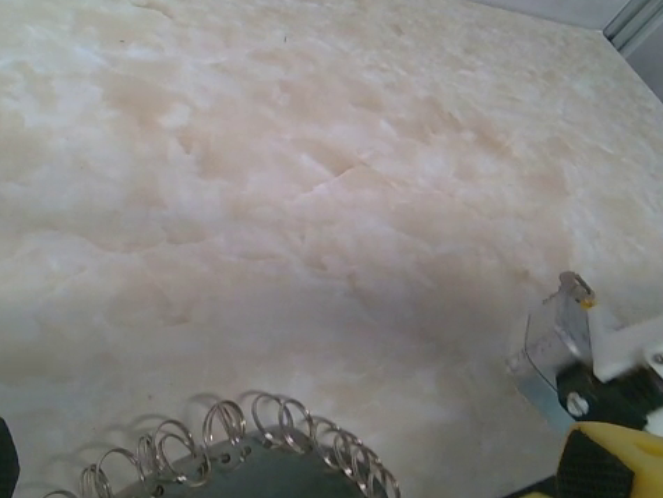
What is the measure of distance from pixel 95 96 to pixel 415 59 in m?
0.286

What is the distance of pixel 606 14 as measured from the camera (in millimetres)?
764

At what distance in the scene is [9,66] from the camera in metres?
0.287

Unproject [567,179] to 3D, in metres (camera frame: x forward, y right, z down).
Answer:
(0.474, 0.195, -0.058)

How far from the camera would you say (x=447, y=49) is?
0.522 m

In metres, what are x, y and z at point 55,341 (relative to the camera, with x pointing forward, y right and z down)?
(0.217, -0.114, 0.038)

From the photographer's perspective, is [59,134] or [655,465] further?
[59,134]

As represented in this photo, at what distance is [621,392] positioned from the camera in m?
0.149

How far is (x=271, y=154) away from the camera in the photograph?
337 mm

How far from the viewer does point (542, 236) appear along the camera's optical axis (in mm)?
410

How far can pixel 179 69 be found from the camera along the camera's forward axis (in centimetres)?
34.5

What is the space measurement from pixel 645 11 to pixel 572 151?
39.2 centimetres

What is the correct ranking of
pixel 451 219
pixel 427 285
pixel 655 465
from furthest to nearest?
pixel 451 219
pixel 427 285
pixel 655 465

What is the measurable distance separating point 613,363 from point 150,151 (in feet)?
0.795

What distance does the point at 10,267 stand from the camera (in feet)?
0.740

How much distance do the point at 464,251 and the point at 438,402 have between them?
0.113 metres

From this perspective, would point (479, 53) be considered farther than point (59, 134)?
Yes

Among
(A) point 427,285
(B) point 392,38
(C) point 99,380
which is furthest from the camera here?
(B) point 392,38

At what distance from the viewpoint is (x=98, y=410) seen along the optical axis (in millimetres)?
210

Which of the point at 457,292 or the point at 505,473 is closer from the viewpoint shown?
the point at 505,473

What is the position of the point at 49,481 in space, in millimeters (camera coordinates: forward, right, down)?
(189, -101, 84)

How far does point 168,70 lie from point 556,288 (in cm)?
29.3

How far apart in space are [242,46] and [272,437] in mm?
276
